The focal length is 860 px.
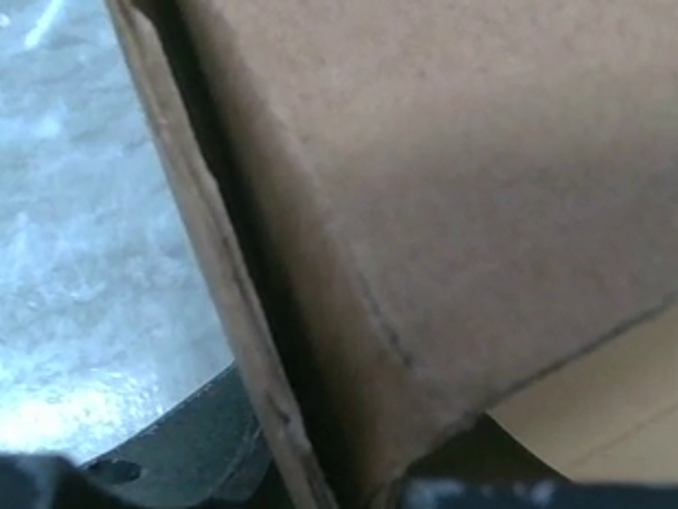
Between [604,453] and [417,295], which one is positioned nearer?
[417,295]

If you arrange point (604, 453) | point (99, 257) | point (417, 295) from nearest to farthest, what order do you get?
point (417, 295)
point (604, 453)
point (99, 257)

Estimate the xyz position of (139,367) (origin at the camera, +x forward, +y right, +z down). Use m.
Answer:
(0.234, -0.053, 0.030)

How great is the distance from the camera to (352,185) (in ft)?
0.262

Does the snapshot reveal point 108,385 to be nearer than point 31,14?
Yes

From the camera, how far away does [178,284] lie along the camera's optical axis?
242mm

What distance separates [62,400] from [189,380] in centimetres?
3.3

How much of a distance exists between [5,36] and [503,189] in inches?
8.43

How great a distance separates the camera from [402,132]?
0.080 m

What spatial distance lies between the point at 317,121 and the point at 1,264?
17.7 centimetres

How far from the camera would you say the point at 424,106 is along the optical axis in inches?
3.17

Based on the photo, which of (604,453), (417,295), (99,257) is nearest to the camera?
(417,295)

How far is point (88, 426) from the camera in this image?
228 mm

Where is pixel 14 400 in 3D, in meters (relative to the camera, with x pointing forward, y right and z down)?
(0.227, -0.083, 0.037)

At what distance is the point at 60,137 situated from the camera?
24.6cm

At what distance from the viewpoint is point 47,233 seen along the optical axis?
0.239 meters

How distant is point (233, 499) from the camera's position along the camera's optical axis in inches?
2.69

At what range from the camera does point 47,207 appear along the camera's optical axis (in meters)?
0.241

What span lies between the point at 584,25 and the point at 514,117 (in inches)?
0.47

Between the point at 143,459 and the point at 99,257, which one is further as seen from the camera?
the point at 99,257

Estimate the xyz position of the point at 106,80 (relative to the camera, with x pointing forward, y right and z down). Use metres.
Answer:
(0.253, -0.068, -0.051)

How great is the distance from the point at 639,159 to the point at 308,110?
0.103ft

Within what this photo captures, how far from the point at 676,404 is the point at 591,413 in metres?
0.023
